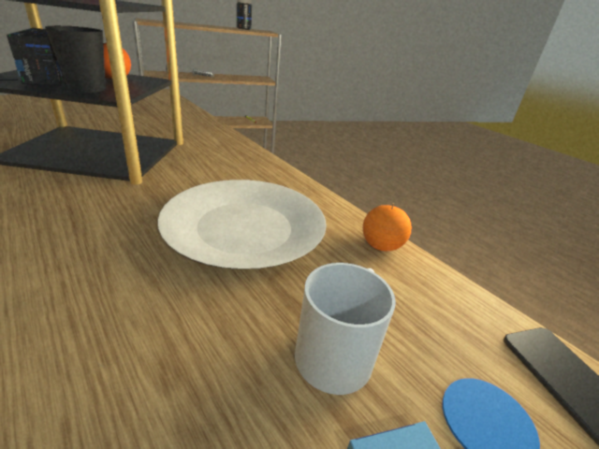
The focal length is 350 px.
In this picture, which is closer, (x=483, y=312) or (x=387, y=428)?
(x=387, y=428)

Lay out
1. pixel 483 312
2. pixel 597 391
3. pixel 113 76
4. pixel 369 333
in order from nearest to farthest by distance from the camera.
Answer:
pixel 369 333 < pixel 597 391 < pixel 483 312 < pixel 113 76

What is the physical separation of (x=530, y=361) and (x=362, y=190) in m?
2.252

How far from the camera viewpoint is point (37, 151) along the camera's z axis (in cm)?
72.6

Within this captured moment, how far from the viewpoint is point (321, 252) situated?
547 mm

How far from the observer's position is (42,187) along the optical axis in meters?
0.622

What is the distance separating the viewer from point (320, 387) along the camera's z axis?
34.8 centimetres

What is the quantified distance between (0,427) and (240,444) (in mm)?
201

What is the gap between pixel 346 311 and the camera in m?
0.400

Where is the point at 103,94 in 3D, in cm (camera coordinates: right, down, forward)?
(-35.2, -23.3, 62.4)

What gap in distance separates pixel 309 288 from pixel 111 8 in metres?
0.509

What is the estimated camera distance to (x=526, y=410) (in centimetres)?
35.6

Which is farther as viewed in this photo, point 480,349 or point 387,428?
point 480,349

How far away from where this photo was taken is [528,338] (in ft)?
1.405

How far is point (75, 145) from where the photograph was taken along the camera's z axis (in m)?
0.770

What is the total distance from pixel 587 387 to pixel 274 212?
47.8cm

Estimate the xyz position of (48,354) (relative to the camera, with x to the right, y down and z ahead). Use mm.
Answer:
(-254, 132, 351)
